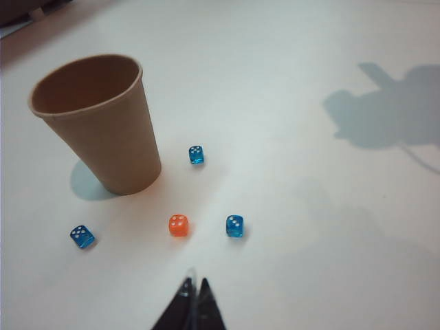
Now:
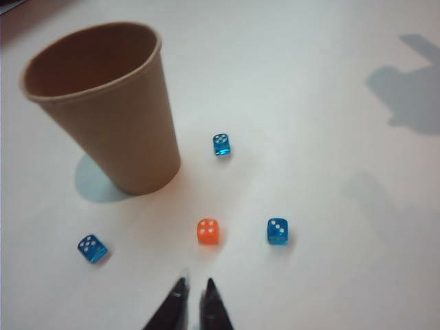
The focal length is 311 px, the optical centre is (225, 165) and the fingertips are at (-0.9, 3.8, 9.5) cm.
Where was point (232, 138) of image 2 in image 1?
[205, 149]
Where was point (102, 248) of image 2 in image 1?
[90, 237]
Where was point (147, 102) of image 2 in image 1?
[130, 119]
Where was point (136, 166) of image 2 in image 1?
[121, 170]
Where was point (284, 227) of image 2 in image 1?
[239, 222]
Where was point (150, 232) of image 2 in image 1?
[131, 225]
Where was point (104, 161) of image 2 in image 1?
[95, 165]
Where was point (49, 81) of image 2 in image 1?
[51, 100]
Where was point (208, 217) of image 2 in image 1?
[179, 213]
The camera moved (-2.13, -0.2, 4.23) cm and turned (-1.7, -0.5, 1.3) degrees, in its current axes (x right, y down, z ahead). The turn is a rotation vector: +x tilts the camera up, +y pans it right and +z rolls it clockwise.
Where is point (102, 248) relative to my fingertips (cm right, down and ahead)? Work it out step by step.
Match in image 1: (90, 237)
Lens distortion: small
Corrected for the turn = (90, 237) rotated by (1.7, 0.5, -1.3) degrees = (96, 230)
Shift in y = 230 - 248 = -18 px
Pixels from centre = 230 - 165 = 65 px
Depth = (focal length * move down - pixels from centre * move ahead) / shift = (311 * (-0.2) - 65 * 4.23) / (-18) = (-62.2 - 274.95) / (-18) = -337.15 / (-18) = 18.7 cm
Right of the camera = (x - centre x) * depth / focal length = (102 - 225) * 18.7 / 311 = -7.4 cm
Down from the camera = (y - centre y) * depth / focal length = (248 - 165) * 18.7 / 311 = 5.0 cm
Offset = (right, down, depth) - fingertips = (-7.4, 5.0, 18.7) - (-0.9, 3.8, 9.5) = (-6.5, 1.2, 9.2) cm
Between the fingers? no
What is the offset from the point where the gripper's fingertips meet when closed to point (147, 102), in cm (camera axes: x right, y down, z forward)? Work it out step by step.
Match in image 1: (130, 119)
Lens distortion: small
Corrected for the turn = (130, 119) rotated by (1.7, 0.5, -1.3) degrees = (131, 112)
Shift in x = 131 - 147 = -16 px
Pixels from centre = 131 - 225 = -94 px
Depth = (focal length * move right - pixels from centre * move ahead) / shift = (311 * (-2.13) - (-94) * 4.23) / (-16) = (-662.43 - (-397.62)) / (-16) = -264.81 / (-16) = 16.6 cm
Right of the camera = (x - centre x) * depth / focal length = (147 - 225) * 16.6 / 311 = -4.2 cm
Down from the camera = (y - centre y) * depth / focal length = (102 - 165) * 16.6 / 311 = -3.4 cm
Offset = (right, down, depth) - fingertips = (-4.2, -3.4, 16.6) - (-0.9, 3.8, 9.5) = (-3.3, -7.2, 7.1) cm
Between the fingers? no
